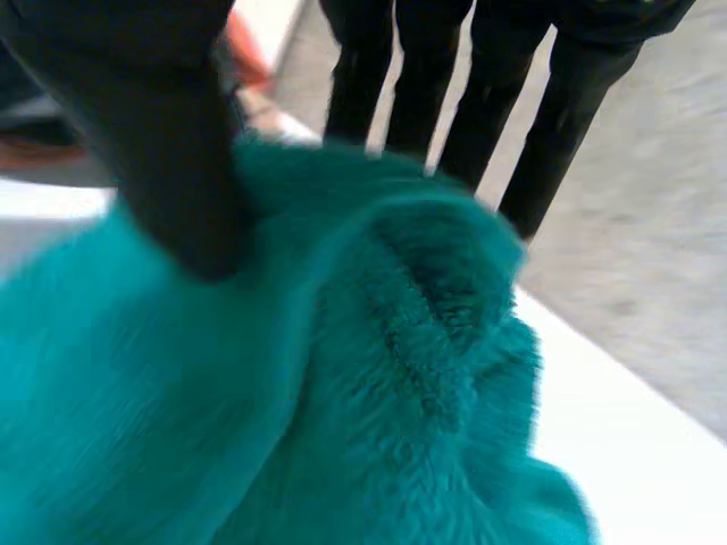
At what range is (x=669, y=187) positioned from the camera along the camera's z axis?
22.57 inches

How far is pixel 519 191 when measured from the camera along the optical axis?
13.4 cm

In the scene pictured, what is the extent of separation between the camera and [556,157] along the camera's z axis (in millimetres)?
128

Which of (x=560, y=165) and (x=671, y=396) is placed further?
(x=671, y=396)

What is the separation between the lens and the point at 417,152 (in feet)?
0.494

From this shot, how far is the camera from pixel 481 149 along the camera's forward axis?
0.143 meters

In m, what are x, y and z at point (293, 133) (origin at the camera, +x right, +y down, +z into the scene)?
(-0.121, -0.250, 0.825)

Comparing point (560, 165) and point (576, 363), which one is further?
point (576, 363)

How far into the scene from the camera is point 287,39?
2.944ft

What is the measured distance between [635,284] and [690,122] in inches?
8.45

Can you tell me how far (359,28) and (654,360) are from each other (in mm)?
649

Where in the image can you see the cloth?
[375,397]

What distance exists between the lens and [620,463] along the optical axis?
0.395 metres

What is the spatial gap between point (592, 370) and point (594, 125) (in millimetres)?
334

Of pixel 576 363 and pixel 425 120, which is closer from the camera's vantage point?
pixel 425 120

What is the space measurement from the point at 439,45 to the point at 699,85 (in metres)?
0.594

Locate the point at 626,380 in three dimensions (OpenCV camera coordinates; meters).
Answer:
(0.352, 0.148, 0.585)

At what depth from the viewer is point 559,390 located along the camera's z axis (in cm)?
45.6
